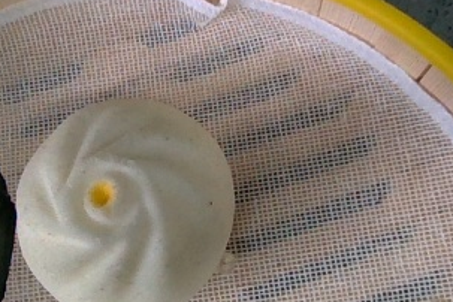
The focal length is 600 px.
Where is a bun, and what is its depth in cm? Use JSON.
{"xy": [123, 214], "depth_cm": 14.0}
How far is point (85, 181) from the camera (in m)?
0.144
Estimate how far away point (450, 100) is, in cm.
15.2
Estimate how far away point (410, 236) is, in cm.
16.6
